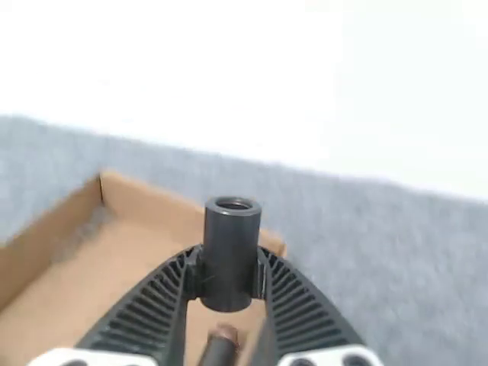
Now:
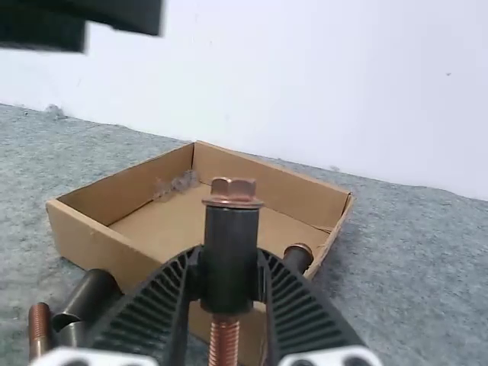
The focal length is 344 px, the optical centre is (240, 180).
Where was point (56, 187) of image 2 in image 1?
out of view
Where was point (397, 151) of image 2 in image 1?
[345, 148]
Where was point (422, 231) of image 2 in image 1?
[366, 248]
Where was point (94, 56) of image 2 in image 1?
out of view
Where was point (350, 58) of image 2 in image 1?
[291, 53]
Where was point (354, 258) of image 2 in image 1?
hidden
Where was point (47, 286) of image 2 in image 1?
out of view
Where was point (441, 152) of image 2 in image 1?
[389, 148]
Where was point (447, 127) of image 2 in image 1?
[395, 124]
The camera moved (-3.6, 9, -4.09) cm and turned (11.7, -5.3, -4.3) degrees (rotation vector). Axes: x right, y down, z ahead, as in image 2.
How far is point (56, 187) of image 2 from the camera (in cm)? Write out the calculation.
Same point in image 1: out of view, so can't triangulate
Estimated depth ≈ 35.3 cm
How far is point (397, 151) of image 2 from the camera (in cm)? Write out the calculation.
Same point in image 1: (345, 148)
Lens distortion: small
With the camera's turn undone = (345, 148) rotated by (-11.7, 5.3, 4.3) degrees = (381, 228)
Shift in y = 228 − 151 = 77 px
Pixels from centre = 228 − 180 = 48 px
Depth = (focal length × move down − pixels from centre × move ahead) / shift = (344 × 9 − 48 × (-4.09)) / 77 = (3096 − (-196.32)) / 77 = 3292.32 / 77 = 42.8 cm
